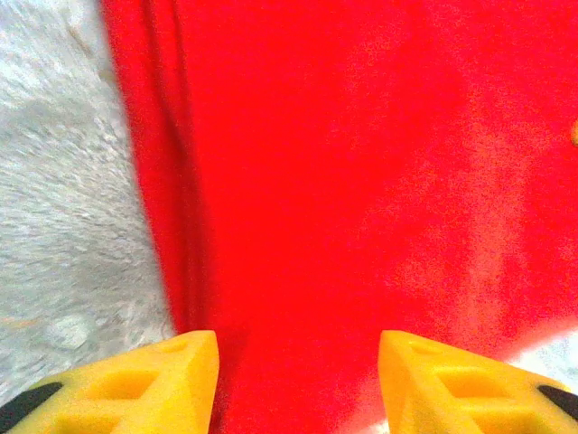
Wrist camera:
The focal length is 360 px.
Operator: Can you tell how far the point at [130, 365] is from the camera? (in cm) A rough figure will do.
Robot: Approximately 7 centimetres.
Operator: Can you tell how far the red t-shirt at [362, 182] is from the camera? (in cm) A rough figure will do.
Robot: Approximately 15 centimetres.
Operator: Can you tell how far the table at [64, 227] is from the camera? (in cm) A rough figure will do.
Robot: Approximately 11 centimetres.
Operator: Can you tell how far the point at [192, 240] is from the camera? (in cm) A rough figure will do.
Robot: Approximately 12 centimetres.
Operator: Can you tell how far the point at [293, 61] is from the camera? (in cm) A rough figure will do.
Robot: Approximately 14 centimetres.
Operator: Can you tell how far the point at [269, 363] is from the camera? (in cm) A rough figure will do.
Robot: Approximately 13 centimetres.
